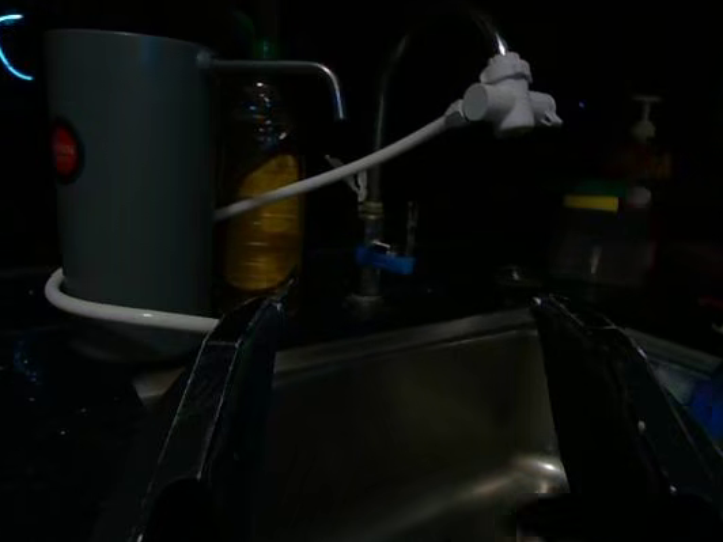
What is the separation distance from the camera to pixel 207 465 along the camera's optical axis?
0.221 ft

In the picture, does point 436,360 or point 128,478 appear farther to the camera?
point 436,360

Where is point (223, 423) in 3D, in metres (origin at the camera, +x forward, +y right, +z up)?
(0.073, -0.018, -0.020)

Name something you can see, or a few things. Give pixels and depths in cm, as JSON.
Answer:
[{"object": "grey kettle-like jug", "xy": [127, 186], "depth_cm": 39.3}]

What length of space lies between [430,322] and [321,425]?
163mm

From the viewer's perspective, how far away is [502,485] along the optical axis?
0.634 metres

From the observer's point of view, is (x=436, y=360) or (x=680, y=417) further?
(x=436, y=360)

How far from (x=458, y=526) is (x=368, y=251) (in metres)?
0.302

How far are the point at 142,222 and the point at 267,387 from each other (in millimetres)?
344

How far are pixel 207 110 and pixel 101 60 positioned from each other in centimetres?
7.8

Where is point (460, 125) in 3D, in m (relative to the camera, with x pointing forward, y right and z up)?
(0.435, 0.078, 0.116)

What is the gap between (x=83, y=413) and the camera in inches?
13.92

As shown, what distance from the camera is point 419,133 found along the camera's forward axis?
1.521 ft

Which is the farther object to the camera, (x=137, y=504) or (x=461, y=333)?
(x=461, y=333)

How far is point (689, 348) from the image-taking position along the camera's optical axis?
58.0cm

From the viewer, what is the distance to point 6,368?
1.324 ft

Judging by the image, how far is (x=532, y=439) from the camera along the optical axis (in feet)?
2.144

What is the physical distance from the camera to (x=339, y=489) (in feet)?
1.745
